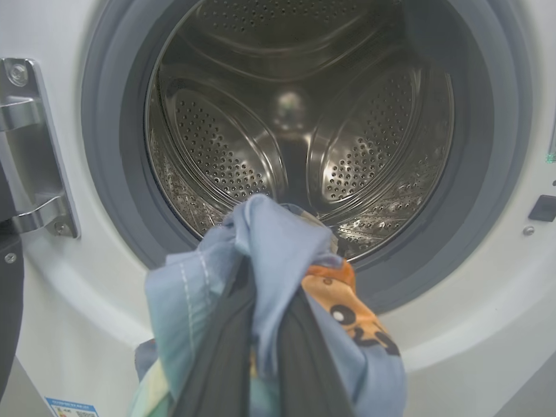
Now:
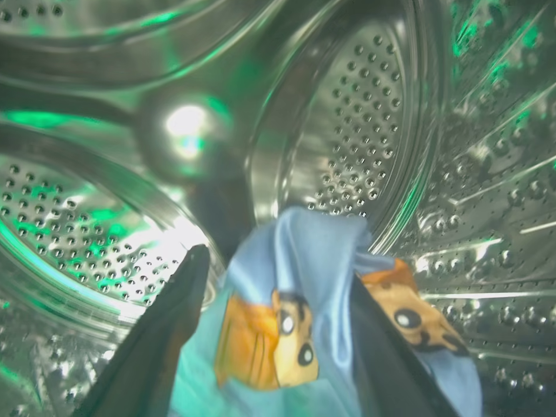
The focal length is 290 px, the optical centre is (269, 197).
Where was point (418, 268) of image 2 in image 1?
[391, 208]
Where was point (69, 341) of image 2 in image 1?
[196, 201]
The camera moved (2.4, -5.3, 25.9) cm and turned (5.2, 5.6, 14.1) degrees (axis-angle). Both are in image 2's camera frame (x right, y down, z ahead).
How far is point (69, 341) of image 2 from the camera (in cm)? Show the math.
Same point in image 1: (196, 201)
Lens distortion: too large to triangulate
Depth ≈ 29.9 cm
